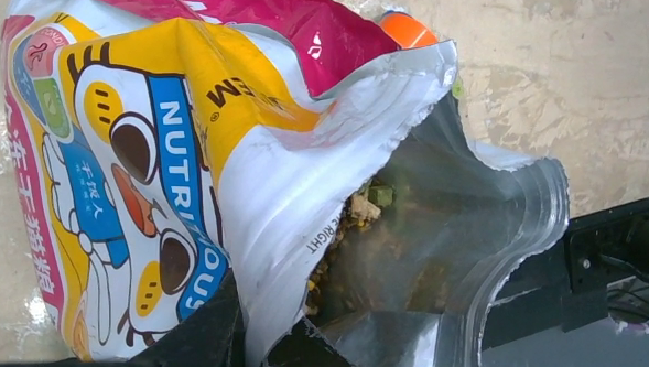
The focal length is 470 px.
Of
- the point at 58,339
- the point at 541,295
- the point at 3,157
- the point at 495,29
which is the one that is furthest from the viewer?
the point at 541,295

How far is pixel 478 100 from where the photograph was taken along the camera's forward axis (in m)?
0.483

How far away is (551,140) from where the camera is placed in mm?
521

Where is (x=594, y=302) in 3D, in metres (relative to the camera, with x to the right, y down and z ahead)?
(0.305, 0.135, 0.559)

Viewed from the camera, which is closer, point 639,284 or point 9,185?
point 9,185

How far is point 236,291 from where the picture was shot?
11.0cm

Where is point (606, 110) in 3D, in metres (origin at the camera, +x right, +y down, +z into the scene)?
(0.307, -0.079, 0.543)

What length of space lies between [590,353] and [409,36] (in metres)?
0.431

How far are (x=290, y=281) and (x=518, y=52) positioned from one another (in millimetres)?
472

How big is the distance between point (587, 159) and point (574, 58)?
110 mm

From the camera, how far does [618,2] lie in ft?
1.744

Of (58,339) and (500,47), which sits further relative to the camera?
(500,47)

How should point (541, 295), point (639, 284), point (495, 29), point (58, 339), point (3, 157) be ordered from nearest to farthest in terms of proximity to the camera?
point (3, 157), point (58, 339), point (495, 29), point (541, 295), point (639, 284)

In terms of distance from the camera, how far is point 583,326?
558mm

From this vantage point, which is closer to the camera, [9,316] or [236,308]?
[236,308]

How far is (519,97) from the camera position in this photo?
0.500m

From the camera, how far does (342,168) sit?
104 mm

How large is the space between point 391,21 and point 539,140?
22.4cm

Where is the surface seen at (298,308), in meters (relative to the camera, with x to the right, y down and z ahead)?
(-0.005, 0.025, 0.093)

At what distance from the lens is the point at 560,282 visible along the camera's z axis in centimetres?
53.8

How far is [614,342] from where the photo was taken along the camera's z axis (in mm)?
579

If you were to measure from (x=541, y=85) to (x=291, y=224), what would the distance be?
1.587 feet

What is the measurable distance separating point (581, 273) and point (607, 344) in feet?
0.349
